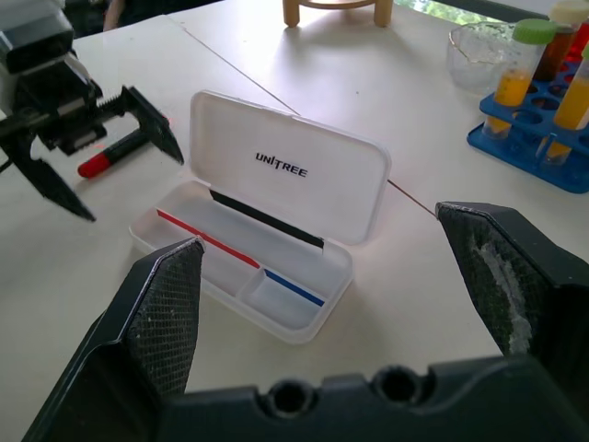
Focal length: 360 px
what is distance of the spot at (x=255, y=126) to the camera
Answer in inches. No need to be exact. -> It's about 12 in away.
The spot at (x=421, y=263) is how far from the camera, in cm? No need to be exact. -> That's 30 cm.
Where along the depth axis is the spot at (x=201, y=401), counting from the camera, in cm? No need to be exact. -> 5 cm or so.
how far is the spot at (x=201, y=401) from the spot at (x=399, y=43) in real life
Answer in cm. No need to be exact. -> 69 cm
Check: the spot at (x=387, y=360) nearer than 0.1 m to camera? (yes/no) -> no
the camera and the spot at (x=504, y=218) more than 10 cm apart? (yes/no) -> no
